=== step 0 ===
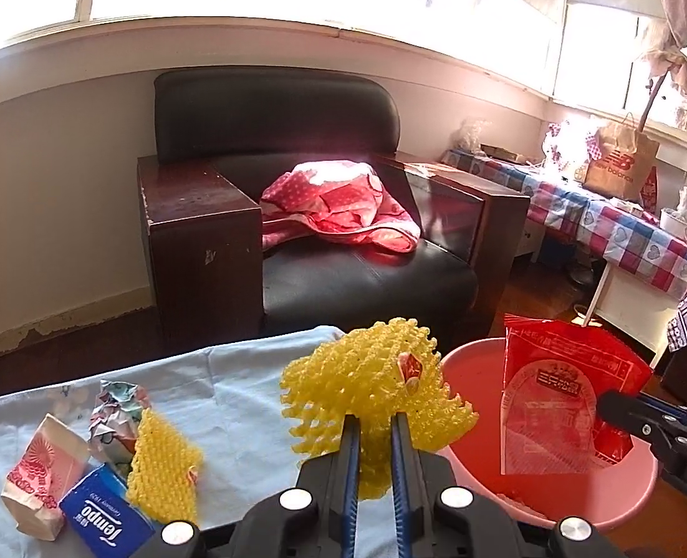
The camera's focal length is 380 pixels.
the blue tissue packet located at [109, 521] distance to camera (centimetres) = 17.4
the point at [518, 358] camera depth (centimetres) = 19.1
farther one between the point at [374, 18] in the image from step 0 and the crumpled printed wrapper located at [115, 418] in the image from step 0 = point at [374, 18] in the image from step 0
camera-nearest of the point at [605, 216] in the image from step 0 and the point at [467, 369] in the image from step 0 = point at [467, 369] in the image from step 0
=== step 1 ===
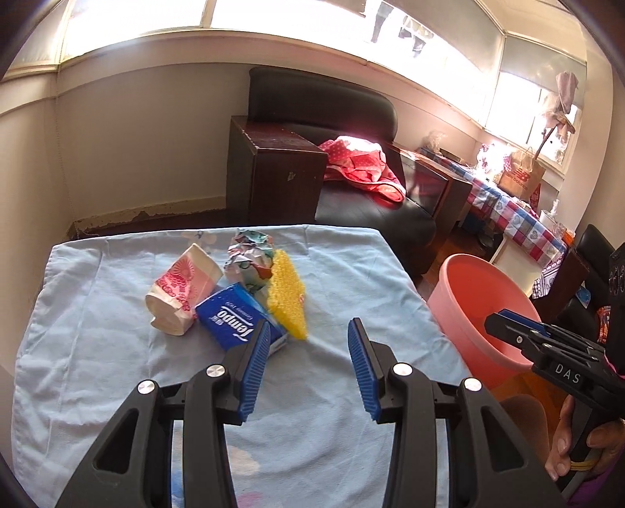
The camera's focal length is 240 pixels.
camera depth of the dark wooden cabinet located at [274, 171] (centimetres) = 52.7
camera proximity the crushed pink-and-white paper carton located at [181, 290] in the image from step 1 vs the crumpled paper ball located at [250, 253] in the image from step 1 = crushed pink-and-white paper carton
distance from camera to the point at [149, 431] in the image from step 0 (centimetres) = 22.2
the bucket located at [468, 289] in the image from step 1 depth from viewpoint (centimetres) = 37.7
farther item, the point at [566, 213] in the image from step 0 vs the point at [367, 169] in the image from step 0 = point at [566, 213] in the image from step 0
